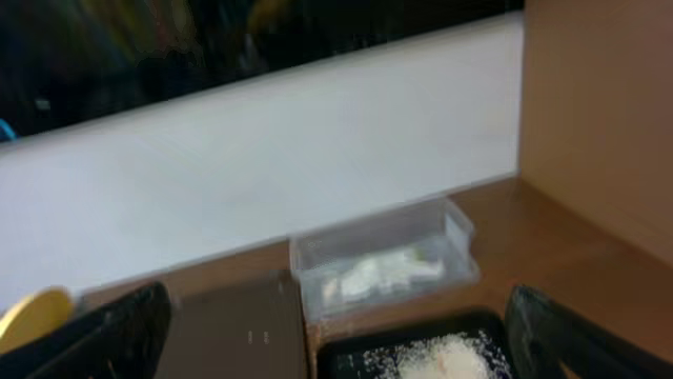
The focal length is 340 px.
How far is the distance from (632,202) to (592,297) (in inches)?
7.65

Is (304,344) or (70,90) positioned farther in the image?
(70,90)

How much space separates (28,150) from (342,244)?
2.239 ft

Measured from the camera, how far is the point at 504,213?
30.12 inches

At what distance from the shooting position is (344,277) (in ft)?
2.085

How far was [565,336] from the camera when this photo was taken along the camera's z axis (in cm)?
7.2

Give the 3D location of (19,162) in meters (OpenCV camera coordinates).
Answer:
(-0.660, -0.053, 0.710)

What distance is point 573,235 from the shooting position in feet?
2.146

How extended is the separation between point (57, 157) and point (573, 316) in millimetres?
911

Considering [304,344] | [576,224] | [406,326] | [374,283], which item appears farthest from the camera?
[576,224]

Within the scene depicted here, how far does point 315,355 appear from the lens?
0.548 meters

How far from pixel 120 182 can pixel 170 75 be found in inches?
10.41

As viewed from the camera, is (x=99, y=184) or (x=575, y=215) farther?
(x=99, y=184)

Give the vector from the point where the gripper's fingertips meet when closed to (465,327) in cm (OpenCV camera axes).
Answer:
(20.1, 17.8, 42.2)

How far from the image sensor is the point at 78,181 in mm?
742

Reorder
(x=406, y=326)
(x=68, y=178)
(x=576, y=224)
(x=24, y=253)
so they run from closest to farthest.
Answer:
(x=406, y=326), (x=576, y=224), (x=68, y=178), (x=24, y=253)

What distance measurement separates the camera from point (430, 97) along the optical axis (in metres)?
0.777

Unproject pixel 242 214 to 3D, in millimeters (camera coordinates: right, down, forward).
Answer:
(-221, 63, 828)

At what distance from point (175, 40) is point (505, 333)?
79.1 cm

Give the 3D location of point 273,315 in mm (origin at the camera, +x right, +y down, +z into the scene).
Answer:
(-112, 239, 639)

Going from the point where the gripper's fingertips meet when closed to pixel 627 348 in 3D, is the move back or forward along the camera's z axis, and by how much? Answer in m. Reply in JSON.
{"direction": "back", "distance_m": 0.033}

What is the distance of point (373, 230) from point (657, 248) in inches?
18.65

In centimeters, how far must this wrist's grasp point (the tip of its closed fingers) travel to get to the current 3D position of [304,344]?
52.4

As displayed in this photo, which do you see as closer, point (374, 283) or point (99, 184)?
point (374, 283)

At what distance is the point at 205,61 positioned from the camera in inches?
27.97

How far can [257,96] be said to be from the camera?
723 millimetres

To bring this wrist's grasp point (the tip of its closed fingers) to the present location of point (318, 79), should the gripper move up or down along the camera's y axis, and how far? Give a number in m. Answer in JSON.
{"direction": "up", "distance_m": 0.266}
